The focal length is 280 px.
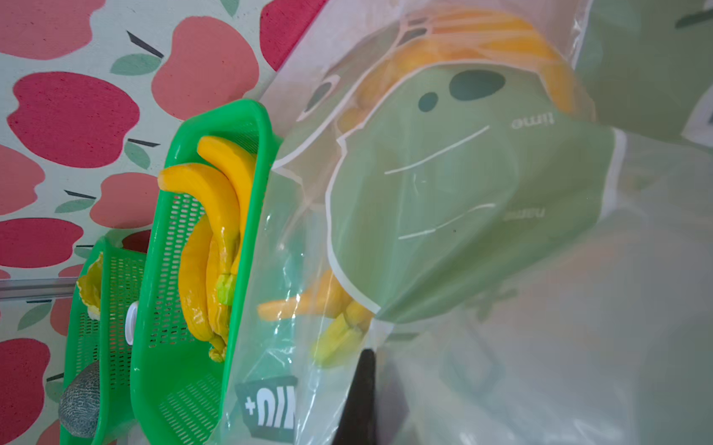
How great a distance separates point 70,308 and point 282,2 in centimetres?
85.7

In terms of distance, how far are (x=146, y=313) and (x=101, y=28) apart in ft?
1.180

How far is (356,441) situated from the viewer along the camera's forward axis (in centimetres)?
6.3

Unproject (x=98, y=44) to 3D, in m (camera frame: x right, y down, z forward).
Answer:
(-0.341, -0.220, 0.380)

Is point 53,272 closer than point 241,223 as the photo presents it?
No

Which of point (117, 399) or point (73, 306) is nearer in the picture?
point (117, 399)

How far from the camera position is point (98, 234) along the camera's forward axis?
0.659 metres

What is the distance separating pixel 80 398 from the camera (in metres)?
0.523

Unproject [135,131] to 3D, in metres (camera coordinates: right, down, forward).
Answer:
(-0.373, -0.146, 0.491)

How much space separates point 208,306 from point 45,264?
1.995 ft

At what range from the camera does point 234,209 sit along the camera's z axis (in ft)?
1.066

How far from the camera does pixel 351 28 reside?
372mm

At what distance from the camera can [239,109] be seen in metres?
0.329

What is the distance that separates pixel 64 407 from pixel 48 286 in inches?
13.91

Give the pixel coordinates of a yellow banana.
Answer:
(337, 337)

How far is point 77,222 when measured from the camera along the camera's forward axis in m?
0.611

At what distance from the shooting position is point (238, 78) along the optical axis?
0.470 meters

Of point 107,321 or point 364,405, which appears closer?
point 364,405
